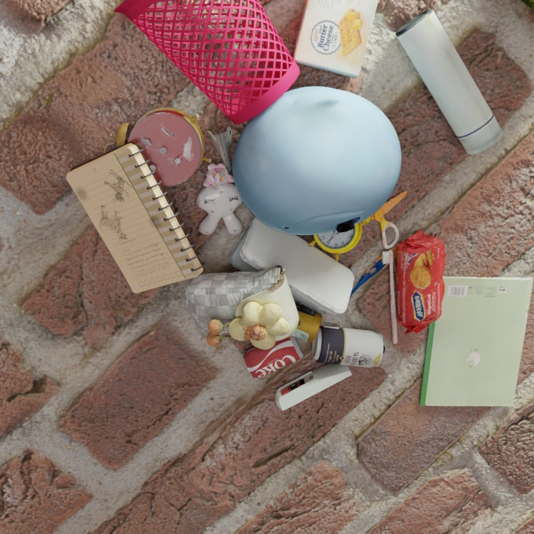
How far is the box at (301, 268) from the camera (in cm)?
115.1
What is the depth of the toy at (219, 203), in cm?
109.4
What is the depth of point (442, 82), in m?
1.03
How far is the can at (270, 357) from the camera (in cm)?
118.0
